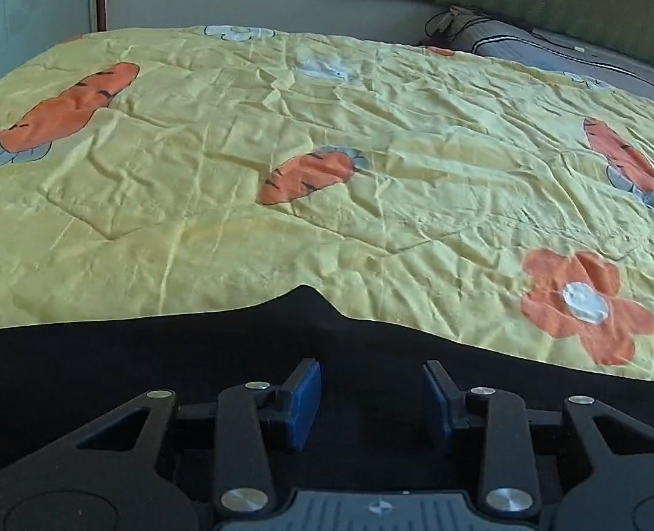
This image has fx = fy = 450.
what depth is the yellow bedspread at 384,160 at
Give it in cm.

~33.5 cm

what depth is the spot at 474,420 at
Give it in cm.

~9.3 cm

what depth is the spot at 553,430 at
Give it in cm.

~8.3 cm

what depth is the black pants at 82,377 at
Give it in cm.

~16.2 cm

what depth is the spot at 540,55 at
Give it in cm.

~85.3 cm

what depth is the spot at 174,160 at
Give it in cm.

~30.9 cm

